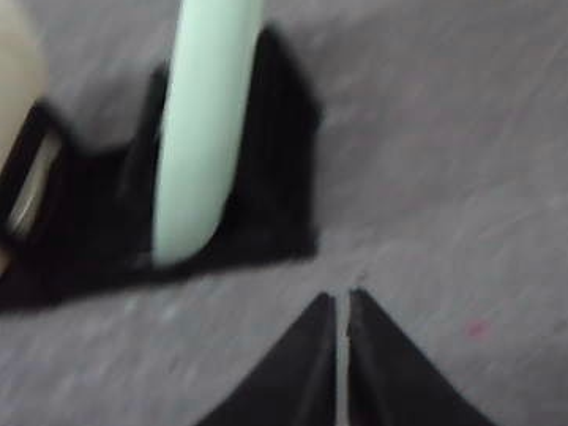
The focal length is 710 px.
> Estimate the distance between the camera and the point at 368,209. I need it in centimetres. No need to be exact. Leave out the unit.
40
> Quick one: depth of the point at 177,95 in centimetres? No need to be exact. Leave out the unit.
28
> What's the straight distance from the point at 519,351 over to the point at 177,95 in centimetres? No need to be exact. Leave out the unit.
18
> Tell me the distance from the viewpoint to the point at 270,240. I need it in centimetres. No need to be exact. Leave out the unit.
39
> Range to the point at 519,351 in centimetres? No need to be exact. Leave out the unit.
32
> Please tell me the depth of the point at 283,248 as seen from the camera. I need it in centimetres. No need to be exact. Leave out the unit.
39
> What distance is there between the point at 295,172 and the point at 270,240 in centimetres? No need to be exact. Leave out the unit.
4
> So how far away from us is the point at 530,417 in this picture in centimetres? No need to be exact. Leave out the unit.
30
